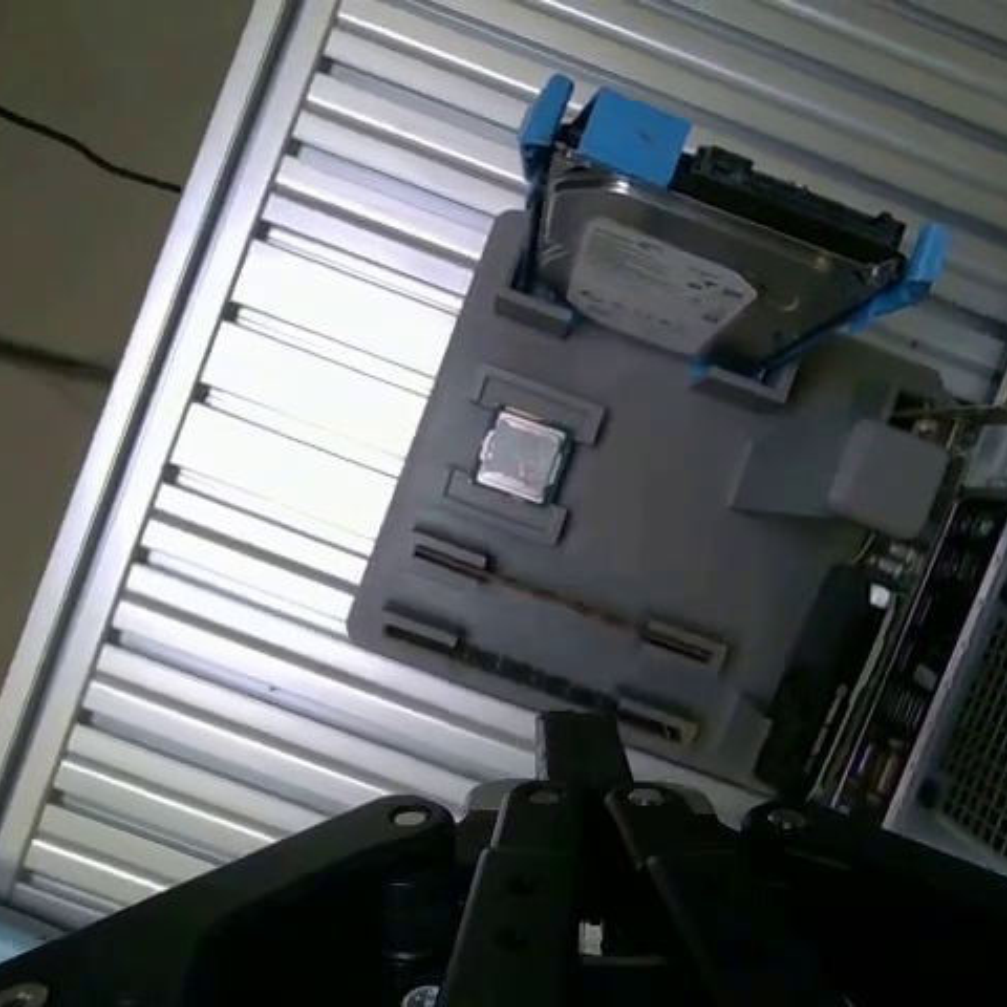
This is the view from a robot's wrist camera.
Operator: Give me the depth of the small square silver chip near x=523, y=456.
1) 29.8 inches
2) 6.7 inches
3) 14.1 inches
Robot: 3) 14.1 inches
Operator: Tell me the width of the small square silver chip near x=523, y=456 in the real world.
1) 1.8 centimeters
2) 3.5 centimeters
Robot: 2) 3.5 centimeters
